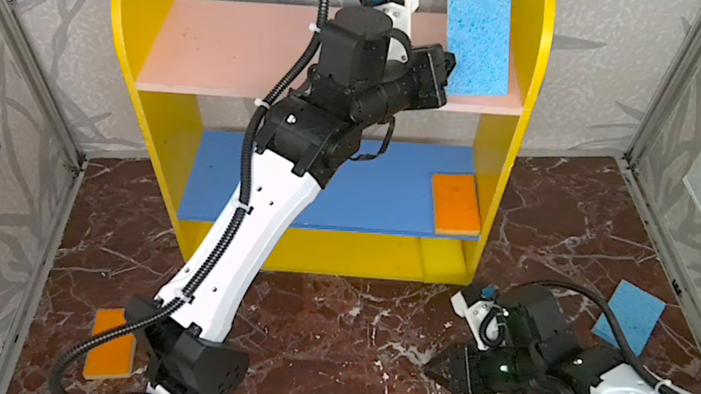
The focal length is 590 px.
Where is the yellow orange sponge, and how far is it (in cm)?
(454, 196), 95.9 cm
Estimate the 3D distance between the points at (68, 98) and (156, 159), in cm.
42.8
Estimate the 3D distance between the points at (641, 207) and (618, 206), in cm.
6.0
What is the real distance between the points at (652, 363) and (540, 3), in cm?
62.2
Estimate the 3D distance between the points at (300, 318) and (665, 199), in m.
0.785
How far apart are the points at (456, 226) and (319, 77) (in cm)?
43.7
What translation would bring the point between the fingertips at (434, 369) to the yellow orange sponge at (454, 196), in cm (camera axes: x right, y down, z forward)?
5.1, -25.5, 9.7
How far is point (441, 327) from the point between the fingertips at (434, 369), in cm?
13.5
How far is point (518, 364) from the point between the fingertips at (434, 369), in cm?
16.2
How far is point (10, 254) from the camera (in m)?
1.053
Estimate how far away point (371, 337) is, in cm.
97.4
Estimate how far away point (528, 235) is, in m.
1.113
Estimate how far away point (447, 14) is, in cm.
73.0
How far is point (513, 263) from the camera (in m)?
1.072
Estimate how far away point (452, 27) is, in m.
0.730
